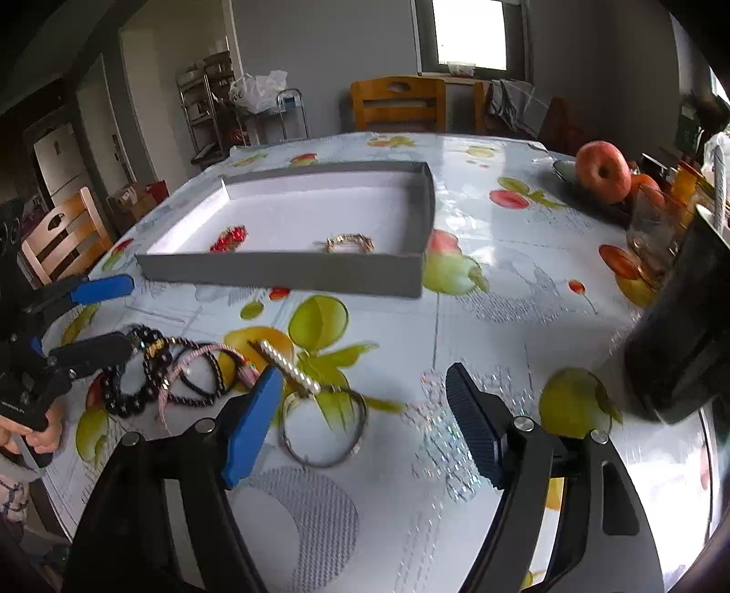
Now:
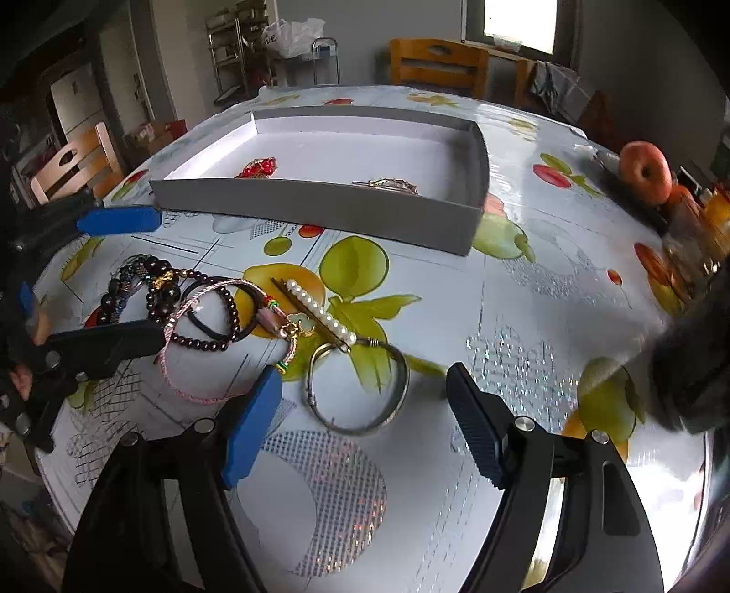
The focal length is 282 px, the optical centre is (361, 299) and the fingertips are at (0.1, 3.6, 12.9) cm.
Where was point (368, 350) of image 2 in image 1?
[333, 395]
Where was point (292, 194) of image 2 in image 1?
[260, 263]
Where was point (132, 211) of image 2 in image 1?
[123, 279]
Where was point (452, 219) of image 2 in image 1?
[399, 269]
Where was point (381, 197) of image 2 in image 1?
[337, 259]
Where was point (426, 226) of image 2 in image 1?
[379, 278]
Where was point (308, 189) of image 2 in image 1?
[274, 258]
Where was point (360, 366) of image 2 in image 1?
[326, 410]
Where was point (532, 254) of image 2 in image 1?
[486, 284]
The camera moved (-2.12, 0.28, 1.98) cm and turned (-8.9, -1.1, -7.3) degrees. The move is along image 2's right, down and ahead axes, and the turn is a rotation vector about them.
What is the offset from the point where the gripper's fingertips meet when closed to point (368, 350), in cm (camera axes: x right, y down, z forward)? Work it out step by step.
Match in image 1: (333, 395)
Lens distortion: too large to triangulate
Depth ≈ 13.5 cm
Right of the camera = (x - centre x) * depth / focal length = (368 - 361) * 13.5 / 282 = 0.3 cm
Down from the camera = (y - centre y) * depth / focal length = (350 - 299) * 13.5 / 282 = 2.4 cm
From the fingertips = (right, down, depth) - fingertips = (0.3, 2.4, 13.5) - (0.1, 3.6, 12.9) = (0.2, -1.2, 0.6) cm
Would closing now pinch that exact spot? maybe
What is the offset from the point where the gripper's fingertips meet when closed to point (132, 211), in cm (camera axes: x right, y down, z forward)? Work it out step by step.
Match in image 1: (123, 279)
Lens distortion: too large to triangulate
Depth ≈ 12.3 cm
Right of the camera ≈ -13.9 cm
Down from the camera ≈ -5.4 cm
From the fingertips = (right, down, depth) - fingertips = (-13.9, -5.4, 12.3) - (0.1, 3.6, 12.9) = (-14.0, -9.0, -0.6) cm
Would closing now pinch that exact spot? no
